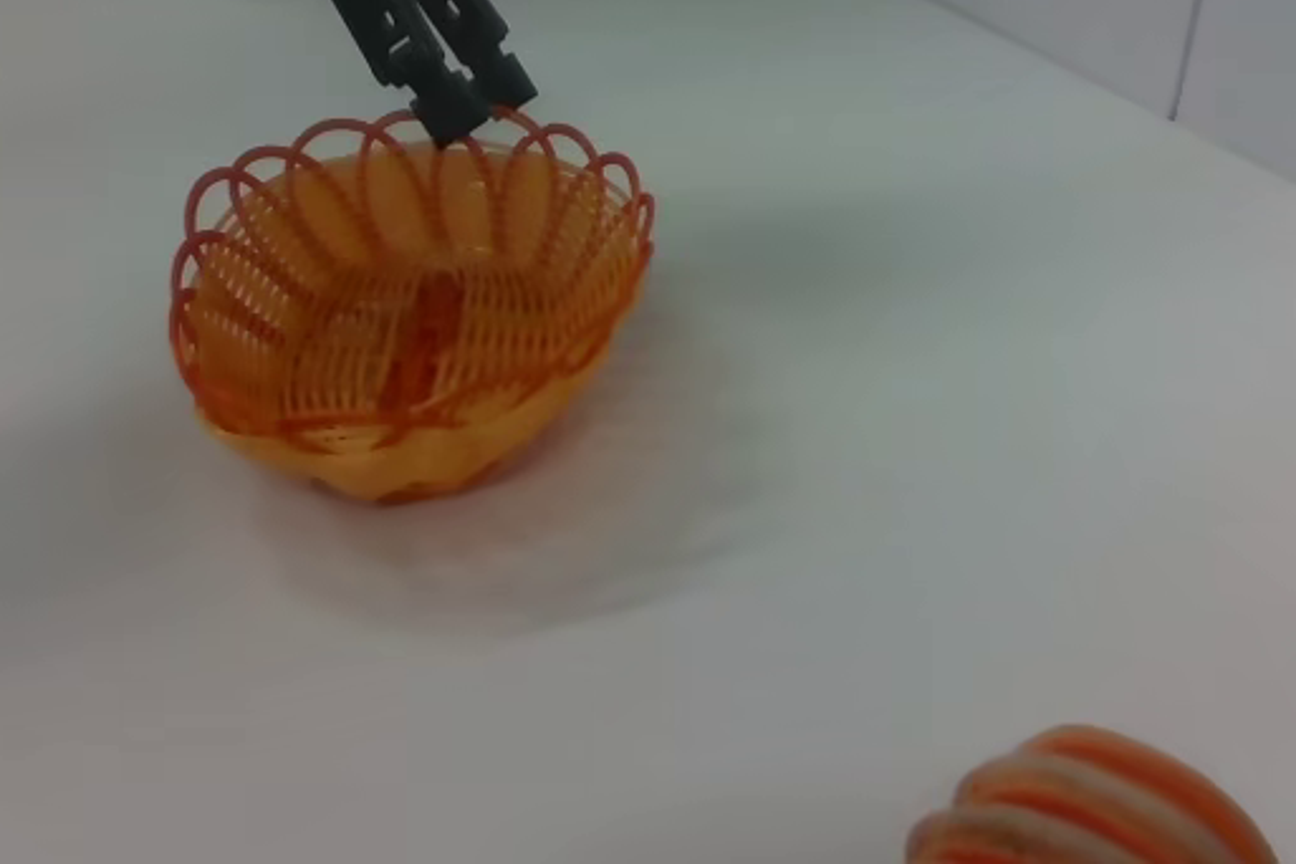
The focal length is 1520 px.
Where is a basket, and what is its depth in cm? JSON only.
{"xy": [392, 309], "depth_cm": 44.7}
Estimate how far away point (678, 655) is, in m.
0.34
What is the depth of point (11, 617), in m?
0.35
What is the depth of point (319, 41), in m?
0.70
